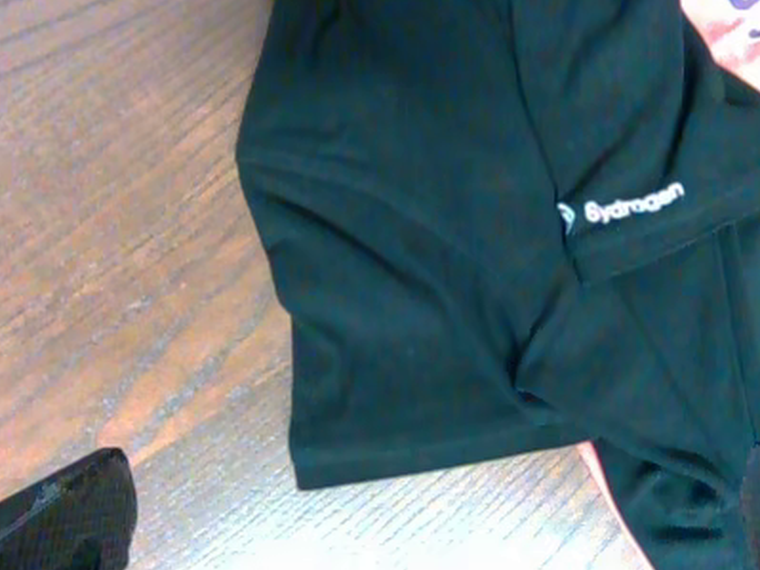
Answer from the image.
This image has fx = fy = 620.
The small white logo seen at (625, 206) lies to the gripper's right.
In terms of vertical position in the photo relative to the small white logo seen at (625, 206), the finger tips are further down.
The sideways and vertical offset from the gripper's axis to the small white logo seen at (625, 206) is 9 centimeters to the right and 3 centimeters down.
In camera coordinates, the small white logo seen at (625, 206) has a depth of 30 centimeters.
